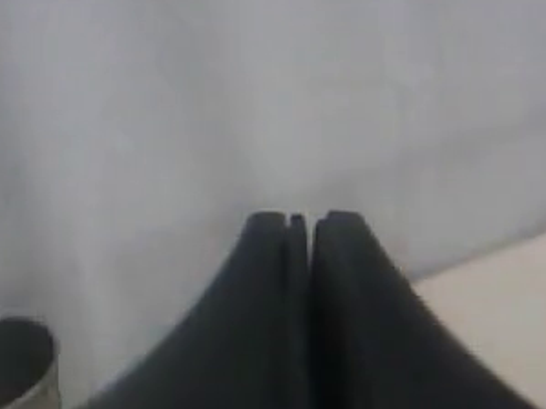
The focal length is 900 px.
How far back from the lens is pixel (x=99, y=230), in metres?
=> 0.627m
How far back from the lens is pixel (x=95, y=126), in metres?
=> 0.591m
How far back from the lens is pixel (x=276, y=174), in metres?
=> 0.668m
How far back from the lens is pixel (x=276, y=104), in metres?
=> 0.642m
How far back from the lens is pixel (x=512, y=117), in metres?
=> 0.741m
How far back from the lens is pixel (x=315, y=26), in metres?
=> 0.625m
